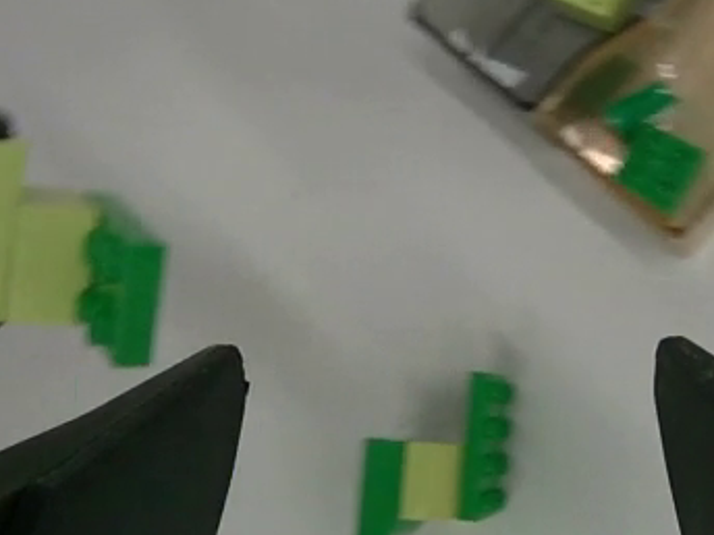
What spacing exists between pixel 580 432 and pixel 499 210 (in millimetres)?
113

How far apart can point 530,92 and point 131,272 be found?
255 mm

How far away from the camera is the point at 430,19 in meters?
0.367

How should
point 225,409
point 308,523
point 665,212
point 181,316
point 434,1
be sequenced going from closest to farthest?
1. point 225,409
2. point 665,212
3. point 434,1
4. point 308,523
5. point 181,316

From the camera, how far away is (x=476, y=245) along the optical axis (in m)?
0.398

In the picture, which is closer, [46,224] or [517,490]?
[46,224]

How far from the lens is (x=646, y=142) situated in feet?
1.140

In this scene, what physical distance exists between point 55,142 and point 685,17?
14.83 inches

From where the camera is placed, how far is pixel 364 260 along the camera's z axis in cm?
42.3

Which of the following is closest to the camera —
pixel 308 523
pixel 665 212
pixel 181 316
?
pixel 665 212

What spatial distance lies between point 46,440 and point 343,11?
1.274ft

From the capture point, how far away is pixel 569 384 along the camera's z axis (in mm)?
366

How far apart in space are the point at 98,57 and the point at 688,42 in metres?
0.352

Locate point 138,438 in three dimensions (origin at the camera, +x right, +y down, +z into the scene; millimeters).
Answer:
(-27, 21, 108)

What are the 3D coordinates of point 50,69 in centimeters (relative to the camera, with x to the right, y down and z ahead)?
(-19.0, -12.5, 54.3)

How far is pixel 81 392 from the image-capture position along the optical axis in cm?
48.5

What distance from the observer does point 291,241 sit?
0.444m

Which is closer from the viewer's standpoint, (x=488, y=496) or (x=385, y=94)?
(x=488, y=496)

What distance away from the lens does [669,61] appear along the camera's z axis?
37.0 cm

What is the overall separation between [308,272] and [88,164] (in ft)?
0.551

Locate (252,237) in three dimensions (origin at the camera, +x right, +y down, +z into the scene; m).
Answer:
(-0.055, -0.016, 0.455)

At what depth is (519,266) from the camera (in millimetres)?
387

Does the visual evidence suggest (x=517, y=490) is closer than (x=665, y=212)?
No
